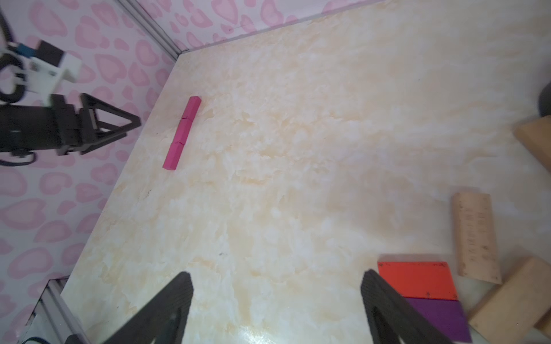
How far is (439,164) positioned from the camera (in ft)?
0.74

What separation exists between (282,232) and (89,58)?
672 mm

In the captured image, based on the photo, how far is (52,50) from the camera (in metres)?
0.27

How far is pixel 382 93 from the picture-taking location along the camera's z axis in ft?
0.94

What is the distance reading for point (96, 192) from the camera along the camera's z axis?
57.3 cm

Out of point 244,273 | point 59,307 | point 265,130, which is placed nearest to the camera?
point 244,273

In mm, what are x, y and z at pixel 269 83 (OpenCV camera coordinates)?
(-7, -174, 404)

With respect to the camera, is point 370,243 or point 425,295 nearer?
point 425,295

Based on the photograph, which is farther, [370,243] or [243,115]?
[243,115]

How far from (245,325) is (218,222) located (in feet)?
0.48

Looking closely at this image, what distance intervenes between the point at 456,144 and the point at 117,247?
24.95 inches

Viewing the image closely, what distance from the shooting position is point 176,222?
383mm

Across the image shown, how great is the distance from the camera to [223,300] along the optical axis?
0.28 metres

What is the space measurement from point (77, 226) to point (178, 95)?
45.0 centimetres

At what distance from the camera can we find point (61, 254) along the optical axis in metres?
0.53

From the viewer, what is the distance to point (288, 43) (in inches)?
16.57

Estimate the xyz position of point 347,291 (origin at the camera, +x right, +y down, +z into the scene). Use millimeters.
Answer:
(86, 128, 223)

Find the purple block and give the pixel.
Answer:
[438, 320]
